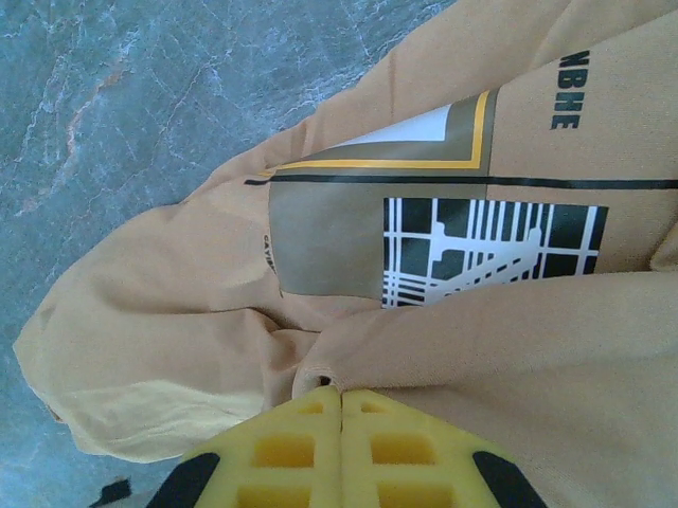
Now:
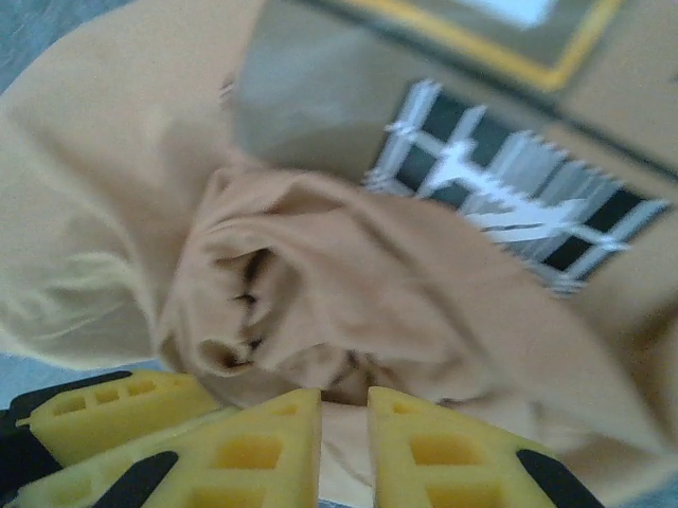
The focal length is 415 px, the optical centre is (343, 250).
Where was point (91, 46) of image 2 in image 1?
[170, 246]
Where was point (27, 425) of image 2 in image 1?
out of view
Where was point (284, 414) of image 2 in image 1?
on the gripper
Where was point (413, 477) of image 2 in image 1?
on the gripper
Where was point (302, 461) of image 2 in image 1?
on the gripper
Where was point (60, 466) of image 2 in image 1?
out of view
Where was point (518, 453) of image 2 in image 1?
on the gripper
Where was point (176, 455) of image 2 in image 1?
on the gripper
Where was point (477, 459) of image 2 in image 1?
on the gripper
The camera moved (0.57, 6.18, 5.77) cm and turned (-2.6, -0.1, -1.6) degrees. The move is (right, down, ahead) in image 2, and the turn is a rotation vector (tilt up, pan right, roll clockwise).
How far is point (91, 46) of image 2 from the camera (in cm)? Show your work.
In image 1: (170, 246)
Lens distortion: small
Corrected for the turn = (170, 246) rotated by (2.6, 0.1, 1.6) degrees = (171, 222)
Shift in y = 222 - 46 = 176 px
Pixels from centre = 222 - 250 = -28 px
Depth = (focal length * move down - pixels from centre * move ahead) / shift = (415 * 6.18 - (-28) * 5.77) / 176 = (2564.7 - (-161.56)) / 176 = 2726.26 / 176 = 15.5 cm
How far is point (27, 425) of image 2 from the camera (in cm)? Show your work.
In image 1: out of view, so can't triangulate
Depth by eye ~ 12.7 cm
